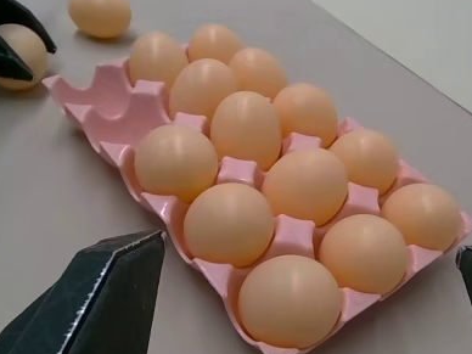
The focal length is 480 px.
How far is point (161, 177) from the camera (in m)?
0.228
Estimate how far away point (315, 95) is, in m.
0.275
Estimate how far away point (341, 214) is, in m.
0.240
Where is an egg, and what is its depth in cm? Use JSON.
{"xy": [290, 299], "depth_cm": 19.1}
